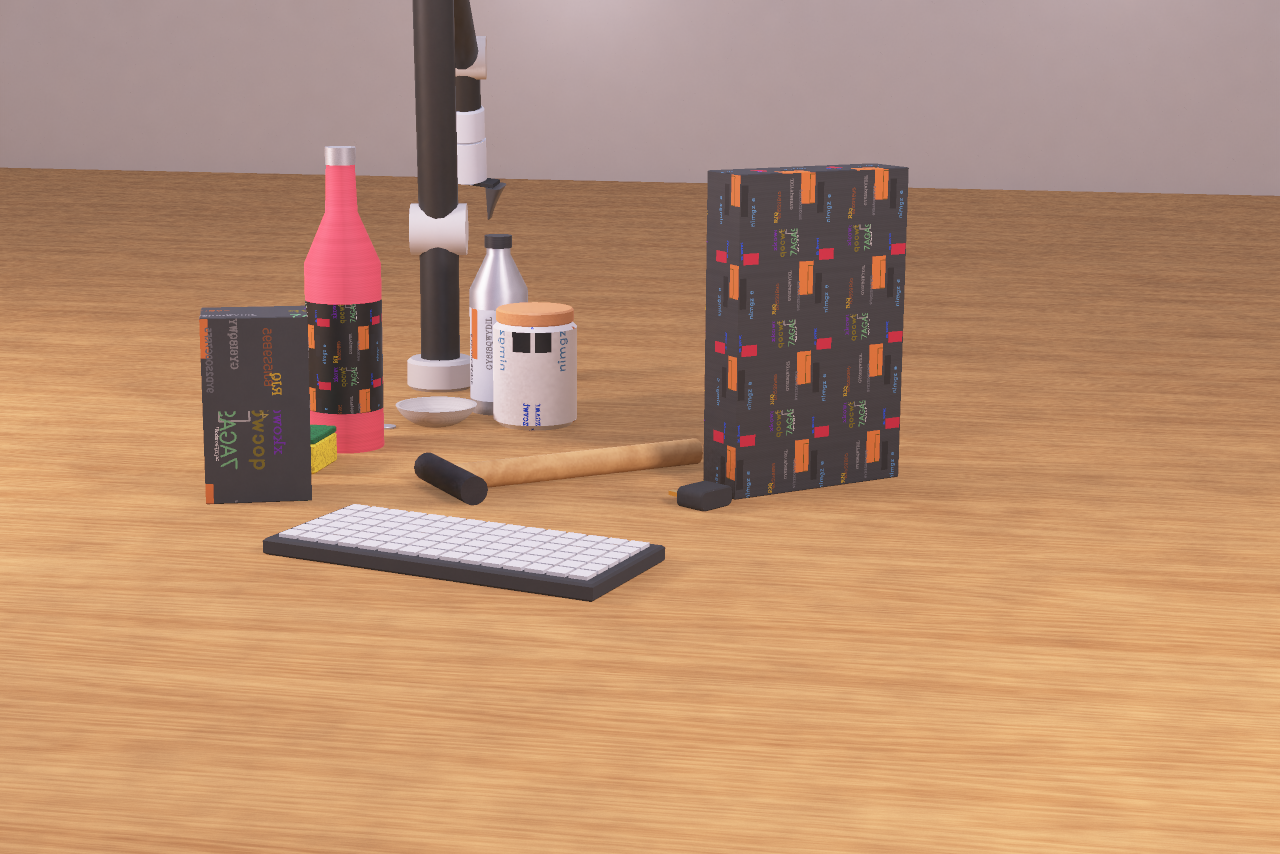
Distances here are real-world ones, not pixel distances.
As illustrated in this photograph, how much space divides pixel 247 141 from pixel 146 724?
4140 mm

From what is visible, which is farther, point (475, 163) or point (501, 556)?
point (475, 163)

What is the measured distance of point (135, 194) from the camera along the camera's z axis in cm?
467.1

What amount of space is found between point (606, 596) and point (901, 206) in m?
0.548

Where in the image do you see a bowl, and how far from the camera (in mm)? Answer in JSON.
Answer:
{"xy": [436, 410], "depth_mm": 2207}

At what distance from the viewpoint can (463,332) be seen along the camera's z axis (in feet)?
9.106

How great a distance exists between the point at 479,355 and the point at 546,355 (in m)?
0.118

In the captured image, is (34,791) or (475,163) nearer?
(34,791)

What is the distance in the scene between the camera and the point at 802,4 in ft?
16.230

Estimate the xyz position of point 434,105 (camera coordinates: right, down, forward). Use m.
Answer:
(-0.229, -0.359, 2.273)

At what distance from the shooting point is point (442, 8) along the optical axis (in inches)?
88.12

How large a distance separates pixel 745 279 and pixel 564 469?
0.257 metres

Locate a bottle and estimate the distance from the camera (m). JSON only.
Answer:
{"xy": [345, 316], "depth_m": 2.005}

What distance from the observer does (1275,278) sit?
3.387 meters

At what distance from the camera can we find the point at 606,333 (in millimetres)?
2776

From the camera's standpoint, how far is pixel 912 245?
3.807 meters

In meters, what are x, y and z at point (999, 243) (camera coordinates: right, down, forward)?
(0.679, -0.347, 3.850)

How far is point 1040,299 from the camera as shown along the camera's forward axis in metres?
3.126
